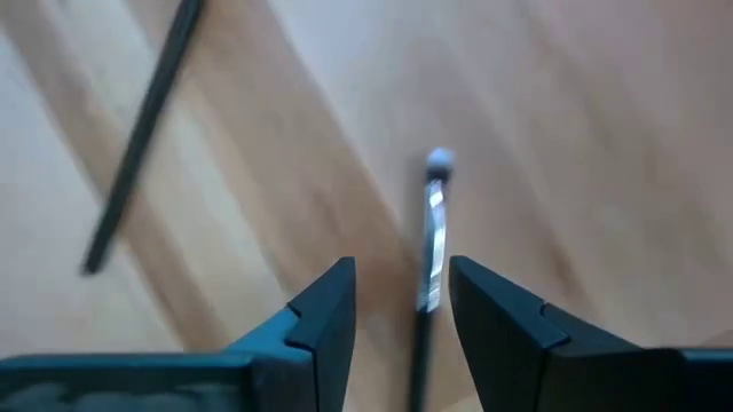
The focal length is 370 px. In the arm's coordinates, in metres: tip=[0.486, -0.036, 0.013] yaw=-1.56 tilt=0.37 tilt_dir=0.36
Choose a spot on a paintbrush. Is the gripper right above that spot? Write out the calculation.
Paintbrush: pixel (430, 247)
Where the gripper would land: (411, 260)
Error right in the picture ≈ 0.006 m
Error up in the picture ≈ 0.004 m
Picture right, in the arm's axes = (cos(yaw), sin(yaw)) = (cos(-1.56), sin(-1.56)) = (0.011, -1.000)
Picture up, in the arm's axes = (-sin(yaw), cos(yaw)) = (1.000, 0.011)
Move = error right × picture right + error up × picture up = 0.006 × (0.011, -1.000) + 0.004 × (1.000, 0.011) = (0.004, -0.006) m
Goal = tip + move = (0.486, -0.036) + (0.004, -0.006) = (0.490, -0.042) m
Distance to move = √(0.004² + (-0.006)²) = 0.007 m
Lined up (within 0.02 m)? 0.007 < 0.02, so yes
